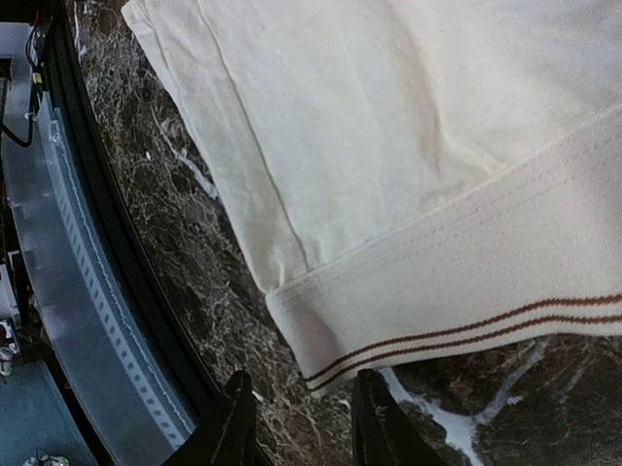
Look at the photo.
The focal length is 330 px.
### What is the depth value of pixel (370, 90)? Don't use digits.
Eight centimetres.

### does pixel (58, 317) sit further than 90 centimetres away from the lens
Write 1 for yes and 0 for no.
0

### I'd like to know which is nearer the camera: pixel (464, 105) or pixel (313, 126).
Pixel (464, 105).

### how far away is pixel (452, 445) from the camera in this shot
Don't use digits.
Nine centimetres.

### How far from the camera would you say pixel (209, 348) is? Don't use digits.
Sixteen centimetres.

